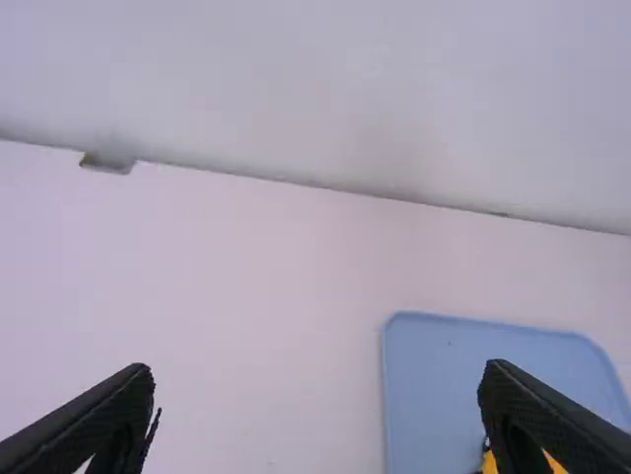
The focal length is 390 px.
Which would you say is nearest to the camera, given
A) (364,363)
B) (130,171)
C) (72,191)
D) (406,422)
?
(406,422)

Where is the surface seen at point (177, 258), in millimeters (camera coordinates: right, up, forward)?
(-159, -19, 443)

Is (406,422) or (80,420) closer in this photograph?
(80,420)

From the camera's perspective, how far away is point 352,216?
0.534 m

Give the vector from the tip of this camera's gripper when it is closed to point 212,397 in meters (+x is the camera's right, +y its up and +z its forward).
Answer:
(-0.098, -0.110, 0.263)

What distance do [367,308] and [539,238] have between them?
315 millimetres

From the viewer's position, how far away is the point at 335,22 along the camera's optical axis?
39.9cm

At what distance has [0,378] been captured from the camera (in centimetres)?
33.5

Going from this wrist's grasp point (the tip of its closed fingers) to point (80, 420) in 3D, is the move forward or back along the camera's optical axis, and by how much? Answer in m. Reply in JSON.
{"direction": "back", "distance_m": 0.028}

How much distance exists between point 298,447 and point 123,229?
1.018 feet

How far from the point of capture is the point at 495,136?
49.8 centimetres

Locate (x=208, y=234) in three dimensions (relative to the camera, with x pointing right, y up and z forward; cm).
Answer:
(-13.2, 0.9, 47.2)

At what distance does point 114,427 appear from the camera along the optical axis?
0.253 feet

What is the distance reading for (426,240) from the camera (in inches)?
20.89

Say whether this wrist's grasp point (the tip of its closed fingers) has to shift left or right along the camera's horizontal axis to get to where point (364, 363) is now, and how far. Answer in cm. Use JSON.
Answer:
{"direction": "right", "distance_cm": 4.9}

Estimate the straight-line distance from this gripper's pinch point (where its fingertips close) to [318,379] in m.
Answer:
0.308

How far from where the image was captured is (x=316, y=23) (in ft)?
1.316

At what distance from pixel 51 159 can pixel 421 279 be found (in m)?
0.505

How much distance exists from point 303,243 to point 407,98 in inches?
8.53

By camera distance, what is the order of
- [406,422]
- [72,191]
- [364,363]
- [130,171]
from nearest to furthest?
1. [406,422]
2. [364,363]
3. [72,191]
4. [130,171]

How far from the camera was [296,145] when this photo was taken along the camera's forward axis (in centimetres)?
52.4

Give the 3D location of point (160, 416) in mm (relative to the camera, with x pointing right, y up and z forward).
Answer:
(-139, -154, 340)

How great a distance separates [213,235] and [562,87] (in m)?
0.445

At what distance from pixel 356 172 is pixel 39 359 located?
0.425 meters

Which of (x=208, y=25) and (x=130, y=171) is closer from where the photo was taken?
(x=208, y=25)

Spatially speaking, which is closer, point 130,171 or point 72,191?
point 72,191

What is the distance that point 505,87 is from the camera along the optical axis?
445 millimetres
